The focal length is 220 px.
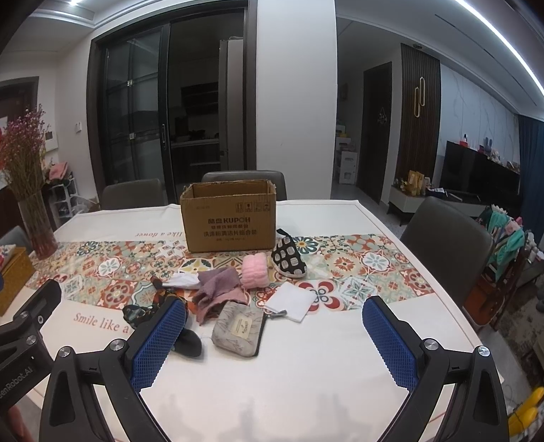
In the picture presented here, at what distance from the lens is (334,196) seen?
318.6cm

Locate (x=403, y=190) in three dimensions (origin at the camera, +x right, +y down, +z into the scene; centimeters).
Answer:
(156.0, -38.7, 227.1)

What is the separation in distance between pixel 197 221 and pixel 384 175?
115.17 inches

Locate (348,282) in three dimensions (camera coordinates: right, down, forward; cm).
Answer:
(17.2, 13.6, 45.4)

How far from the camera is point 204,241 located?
0.545 meters

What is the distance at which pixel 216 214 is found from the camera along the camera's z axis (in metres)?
0.516

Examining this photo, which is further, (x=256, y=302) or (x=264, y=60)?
(x=264, y=60)

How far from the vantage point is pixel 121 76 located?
4.197 feet

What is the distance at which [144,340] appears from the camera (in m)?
0.067

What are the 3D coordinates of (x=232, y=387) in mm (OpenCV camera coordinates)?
(-59, 240, 246)

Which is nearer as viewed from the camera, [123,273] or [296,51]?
[123,273]

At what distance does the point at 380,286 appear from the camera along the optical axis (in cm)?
43.7

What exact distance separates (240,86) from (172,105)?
7.969 feet

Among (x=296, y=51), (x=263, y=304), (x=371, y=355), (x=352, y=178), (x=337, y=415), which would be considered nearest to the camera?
(x=337, y=415)

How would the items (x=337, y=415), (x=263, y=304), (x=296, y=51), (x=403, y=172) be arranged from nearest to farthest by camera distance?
(x=337, y=415)
(x=263, y=304)
(x=296, y=51)
(x=403, y=172)

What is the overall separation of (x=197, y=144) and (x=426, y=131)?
3.414 meters

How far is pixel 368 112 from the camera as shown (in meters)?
3.097

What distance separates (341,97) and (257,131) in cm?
327.9

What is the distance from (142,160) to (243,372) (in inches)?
76.83

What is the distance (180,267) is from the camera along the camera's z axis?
50.2cm

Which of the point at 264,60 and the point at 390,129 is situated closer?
the point at 264,60

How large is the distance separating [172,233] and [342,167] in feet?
11.561

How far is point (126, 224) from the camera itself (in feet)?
2.378
